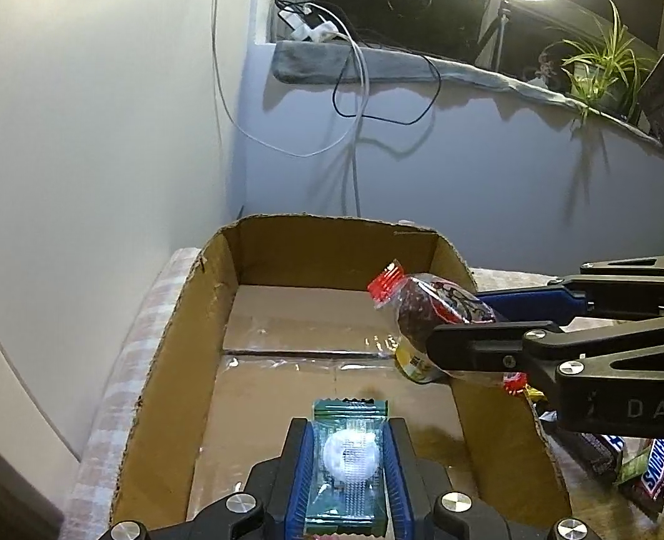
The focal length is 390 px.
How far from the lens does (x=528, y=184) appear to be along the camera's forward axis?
729mm

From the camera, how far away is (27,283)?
14.9 cm

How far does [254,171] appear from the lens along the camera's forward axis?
724 millimetres

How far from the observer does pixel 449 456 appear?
7.62 inches

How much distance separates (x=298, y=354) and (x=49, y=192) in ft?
0.609

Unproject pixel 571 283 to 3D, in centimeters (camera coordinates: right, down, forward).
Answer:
(10.6, 0.2, 14.8)

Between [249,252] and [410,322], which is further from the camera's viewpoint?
[249,252]

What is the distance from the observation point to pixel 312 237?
297 mm

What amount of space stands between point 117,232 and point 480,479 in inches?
11.32

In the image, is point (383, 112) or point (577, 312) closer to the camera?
point (577, 312)

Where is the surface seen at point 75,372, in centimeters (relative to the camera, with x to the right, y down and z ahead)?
(-15.8, 5.5, 19.2)

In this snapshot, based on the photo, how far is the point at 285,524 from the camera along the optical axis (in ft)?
0.220

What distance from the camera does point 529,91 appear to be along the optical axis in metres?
0.619

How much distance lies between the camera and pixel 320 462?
10.6cm

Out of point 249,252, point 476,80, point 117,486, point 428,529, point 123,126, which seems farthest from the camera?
point 476,80

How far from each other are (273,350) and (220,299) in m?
0.053

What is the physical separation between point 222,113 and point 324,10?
1.161ft

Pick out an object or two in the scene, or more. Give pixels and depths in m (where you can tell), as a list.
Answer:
- green-edged clear snack packet (348, 459)
- open cardboard box (167, 366): 0.169 m
